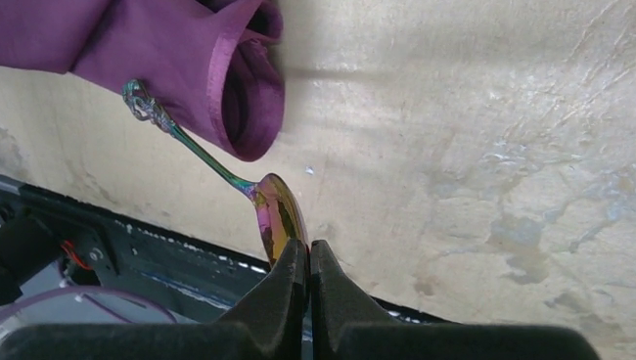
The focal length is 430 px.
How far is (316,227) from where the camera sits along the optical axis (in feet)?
0.955

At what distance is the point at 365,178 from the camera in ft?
0.823

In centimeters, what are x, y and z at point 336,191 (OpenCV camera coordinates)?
(1.1, 0.7, 26.7)

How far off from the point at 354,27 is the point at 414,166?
3.09 inches

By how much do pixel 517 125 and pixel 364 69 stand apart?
7.7 cm

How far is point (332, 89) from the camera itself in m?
0.230

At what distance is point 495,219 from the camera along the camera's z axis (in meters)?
0.228

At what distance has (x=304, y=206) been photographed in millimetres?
285

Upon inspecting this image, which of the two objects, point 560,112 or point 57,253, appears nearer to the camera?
point 560,112

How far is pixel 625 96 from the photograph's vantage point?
6.80 inches

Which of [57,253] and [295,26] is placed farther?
[57,253]

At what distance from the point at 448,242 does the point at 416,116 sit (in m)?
0.080

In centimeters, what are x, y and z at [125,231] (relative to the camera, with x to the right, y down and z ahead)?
(-18.6, 5.0, 40.5)

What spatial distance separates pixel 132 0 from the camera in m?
0.215

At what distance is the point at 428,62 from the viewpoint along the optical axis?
0.656ft

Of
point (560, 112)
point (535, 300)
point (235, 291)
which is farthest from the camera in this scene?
point (235, 291)

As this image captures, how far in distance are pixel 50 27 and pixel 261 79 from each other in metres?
0.139

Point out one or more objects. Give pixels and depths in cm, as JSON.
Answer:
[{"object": "spoon", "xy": [279, 219], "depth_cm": 16.0}]
